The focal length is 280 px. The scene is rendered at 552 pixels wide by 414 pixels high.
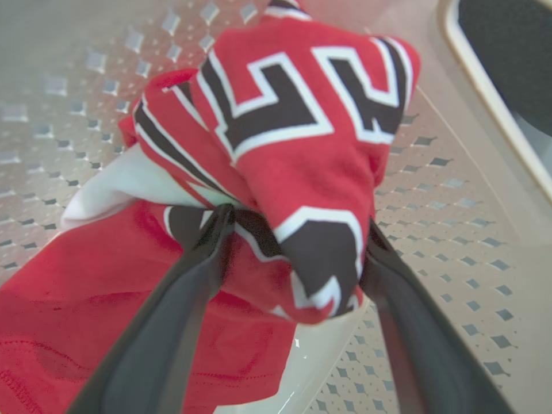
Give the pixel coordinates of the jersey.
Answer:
[305, 126]

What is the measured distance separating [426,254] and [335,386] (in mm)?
119

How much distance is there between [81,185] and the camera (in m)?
0.119

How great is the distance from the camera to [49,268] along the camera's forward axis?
0.433 feet

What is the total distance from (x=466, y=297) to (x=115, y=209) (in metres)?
0.195

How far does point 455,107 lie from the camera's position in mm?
101

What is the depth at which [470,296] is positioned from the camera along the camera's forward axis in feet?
0.521

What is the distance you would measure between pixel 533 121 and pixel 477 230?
18.4 cm

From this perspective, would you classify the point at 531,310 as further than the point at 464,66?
Yes

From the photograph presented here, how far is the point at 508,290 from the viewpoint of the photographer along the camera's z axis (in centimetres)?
14.0

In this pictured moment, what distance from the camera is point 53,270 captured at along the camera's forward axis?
132mm

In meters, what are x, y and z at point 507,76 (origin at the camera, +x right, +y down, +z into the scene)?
(0.193, -0.109, 0.218)

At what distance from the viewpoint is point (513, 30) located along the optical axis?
184 mm

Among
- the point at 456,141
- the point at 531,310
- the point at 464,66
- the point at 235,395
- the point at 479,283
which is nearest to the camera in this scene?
the point at 464,66

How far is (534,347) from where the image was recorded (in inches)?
5.09

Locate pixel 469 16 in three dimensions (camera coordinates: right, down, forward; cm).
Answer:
(15.0, -14.8, 20.1)

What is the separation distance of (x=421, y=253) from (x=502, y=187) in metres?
0.079

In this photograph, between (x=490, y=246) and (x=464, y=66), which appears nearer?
(x=464, y=66)
